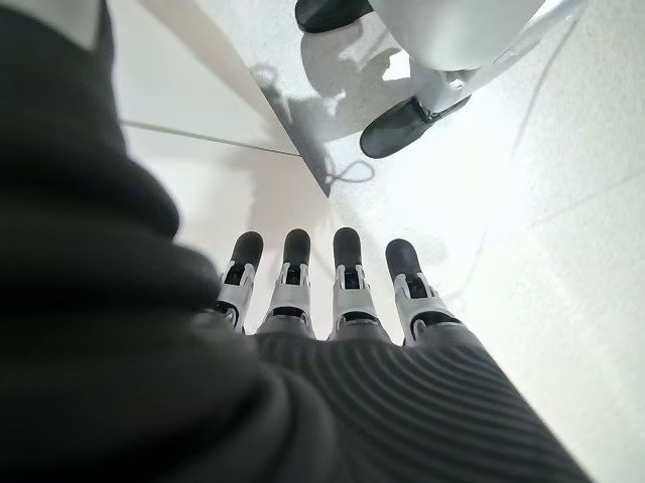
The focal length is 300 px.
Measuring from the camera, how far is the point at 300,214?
318 mm

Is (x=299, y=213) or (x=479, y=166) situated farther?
(x=479, y=166)

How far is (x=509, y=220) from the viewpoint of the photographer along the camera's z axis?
1.460ft

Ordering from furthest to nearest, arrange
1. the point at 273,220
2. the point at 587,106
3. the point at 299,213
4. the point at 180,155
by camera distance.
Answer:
the point at 587,106, the point at 299,213, the point at 273,220, the point at 180,155

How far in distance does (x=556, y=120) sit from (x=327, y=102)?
323 millimetres

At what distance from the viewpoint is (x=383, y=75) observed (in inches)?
17.82

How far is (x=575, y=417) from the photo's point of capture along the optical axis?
1.522ft

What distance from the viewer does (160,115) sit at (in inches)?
7.42

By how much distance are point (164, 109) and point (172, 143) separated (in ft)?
0.103

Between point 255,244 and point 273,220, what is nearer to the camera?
point 255,244

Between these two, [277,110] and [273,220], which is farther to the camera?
[277,110]

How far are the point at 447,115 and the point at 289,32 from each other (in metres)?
0.281

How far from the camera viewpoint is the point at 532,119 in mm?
413

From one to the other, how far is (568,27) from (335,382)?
22.42 inches

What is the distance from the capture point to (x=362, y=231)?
0.505 meters

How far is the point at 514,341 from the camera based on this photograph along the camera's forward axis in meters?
0.473

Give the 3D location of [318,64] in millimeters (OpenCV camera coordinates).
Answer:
(35, -286, 475)

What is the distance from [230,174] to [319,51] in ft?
1.181

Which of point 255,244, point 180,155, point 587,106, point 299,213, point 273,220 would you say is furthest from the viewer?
point 587,106

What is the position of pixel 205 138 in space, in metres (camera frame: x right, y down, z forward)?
(-0.069, -0.079, 0.224)

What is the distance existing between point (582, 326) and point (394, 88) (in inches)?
18.07

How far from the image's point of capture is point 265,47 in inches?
19.43

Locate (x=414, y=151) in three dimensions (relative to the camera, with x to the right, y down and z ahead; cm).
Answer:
(18.2, -14.4, 46.1)
